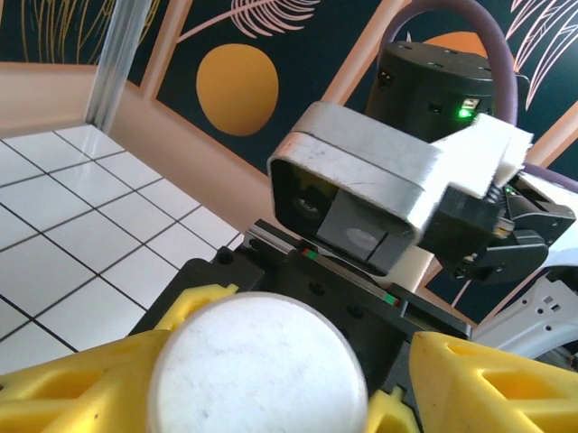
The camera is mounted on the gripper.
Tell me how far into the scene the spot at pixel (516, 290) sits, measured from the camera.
approx. 67.5 centimetres
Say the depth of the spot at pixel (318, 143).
approx. 9.3 centimetres
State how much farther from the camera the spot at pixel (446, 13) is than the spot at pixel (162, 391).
approx. 50.0 centimetres
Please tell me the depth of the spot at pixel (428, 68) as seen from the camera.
approx. 14.6 centimetres
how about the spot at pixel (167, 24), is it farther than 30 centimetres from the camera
yes
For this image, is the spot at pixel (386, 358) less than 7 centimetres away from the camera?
no
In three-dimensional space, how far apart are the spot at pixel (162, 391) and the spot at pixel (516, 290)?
approx. 76.8 centimetres
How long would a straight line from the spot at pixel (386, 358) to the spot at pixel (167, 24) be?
approx. 77.2 centimetres
